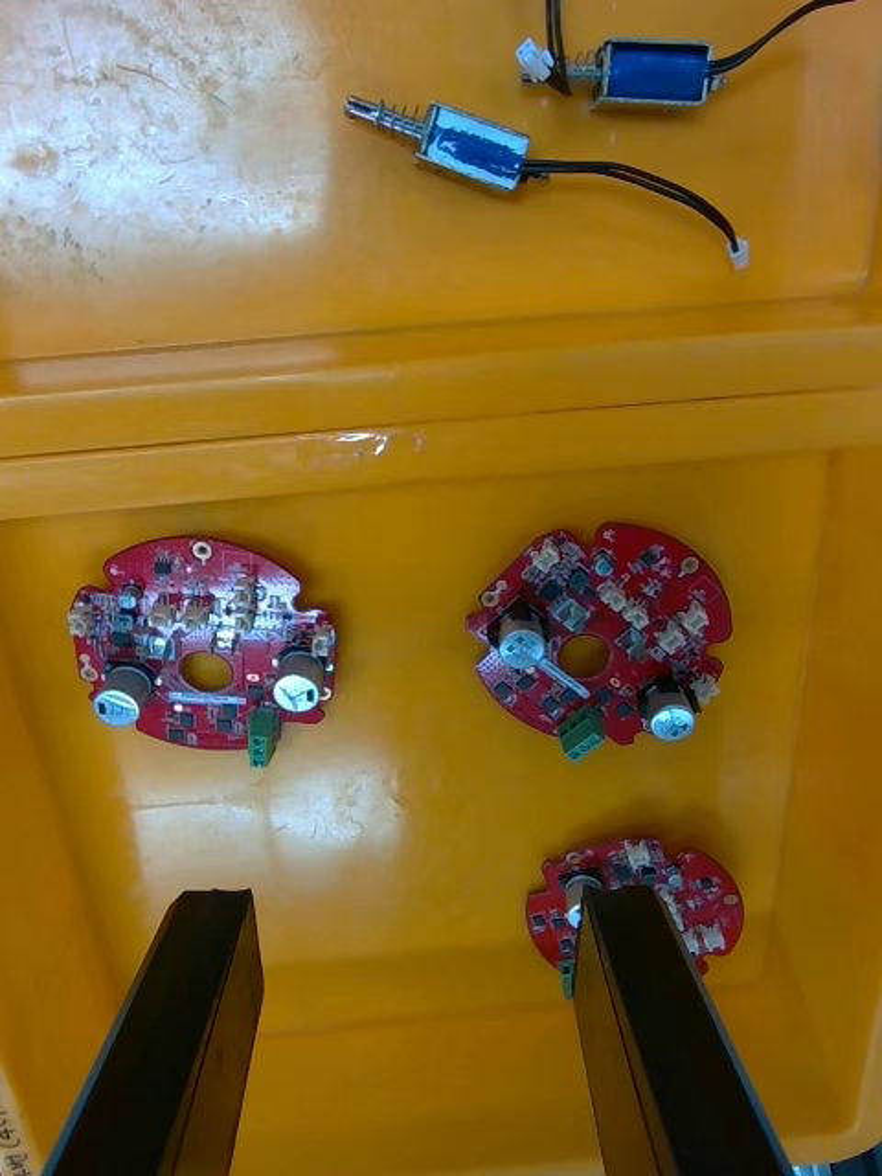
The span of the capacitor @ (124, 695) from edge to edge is 14 millimeters.
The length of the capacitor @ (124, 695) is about 21 millimeters.
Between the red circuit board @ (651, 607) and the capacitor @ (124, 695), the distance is 184 millimeters.
